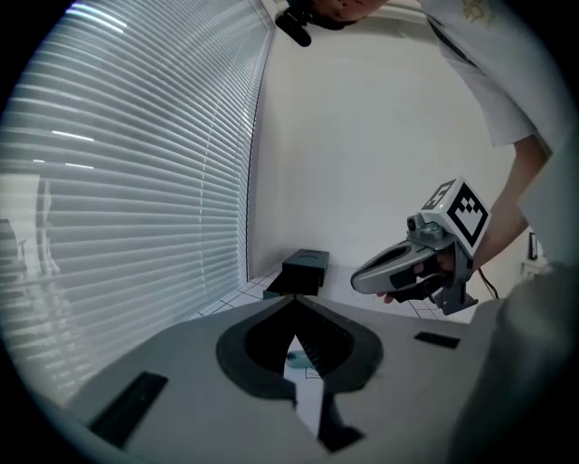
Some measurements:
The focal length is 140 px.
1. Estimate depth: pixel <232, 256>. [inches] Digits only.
16.9
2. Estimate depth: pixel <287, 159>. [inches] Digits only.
26.7
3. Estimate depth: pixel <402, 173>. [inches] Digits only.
20.6
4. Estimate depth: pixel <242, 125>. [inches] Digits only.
15.7
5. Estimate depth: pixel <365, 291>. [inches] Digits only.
5.6
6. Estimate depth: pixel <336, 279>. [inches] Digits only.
19.4
